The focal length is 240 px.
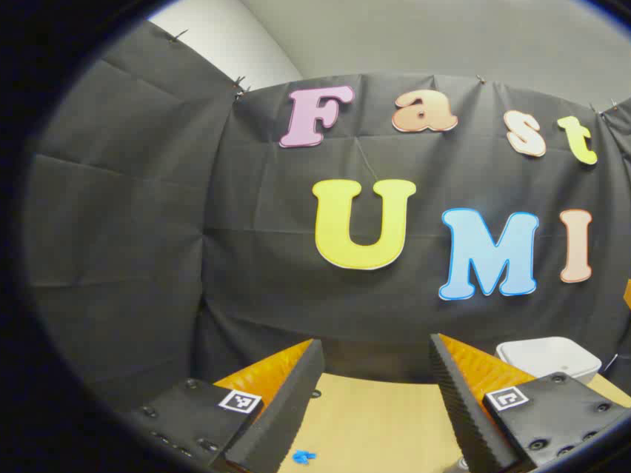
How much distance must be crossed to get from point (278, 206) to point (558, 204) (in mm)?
1112

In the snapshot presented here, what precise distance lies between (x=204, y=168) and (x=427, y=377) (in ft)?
4.623

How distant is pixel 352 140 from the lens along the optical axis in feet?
2.785

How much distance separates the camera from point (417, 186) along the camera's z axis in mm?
750

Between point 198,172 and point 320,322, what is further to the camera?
point 198,172

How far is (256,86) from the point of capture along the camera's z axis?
134.9 cm

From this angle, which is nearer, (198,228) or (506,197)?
(506,197)

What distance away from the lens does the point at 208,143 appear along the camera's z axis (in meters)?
1.038

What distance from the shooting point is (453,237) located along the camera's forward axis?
2.224ft

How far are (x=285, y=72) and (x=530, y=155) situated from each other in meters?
1.951

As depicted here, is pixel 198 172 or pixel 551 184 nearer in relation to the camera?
pixel 551 184

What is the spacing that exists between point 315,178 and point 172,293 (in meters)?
0.826

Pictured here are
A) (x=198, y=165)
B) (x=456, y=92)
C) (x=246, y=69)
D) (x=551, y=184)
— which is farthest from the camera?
(x=246, y=69)

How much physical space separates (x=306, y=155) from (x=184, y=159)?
580 mm

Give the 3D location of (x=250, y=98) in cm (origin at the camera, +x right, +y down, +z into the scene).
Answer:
(-40.2, -82.9, 105.8)

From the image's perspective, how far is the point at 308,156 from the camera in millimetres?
898

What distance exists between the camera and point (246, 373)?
0.331 ft

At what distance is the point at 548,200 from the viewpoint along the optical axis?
553mm

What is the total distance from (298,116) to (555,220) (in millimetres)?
1190

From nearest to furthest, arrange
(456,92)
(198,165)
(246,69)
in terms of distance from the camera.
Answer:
1. (456,92)
2. (198,165)
3. (246,69)

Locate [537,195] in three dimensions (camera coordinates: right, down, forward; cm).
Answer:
(80.3, -17.6, 57.6)

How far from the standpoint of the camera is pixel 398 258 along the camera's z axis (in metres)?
0.742

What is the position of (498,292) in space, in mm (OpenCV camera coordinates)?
(608, 225, 610)
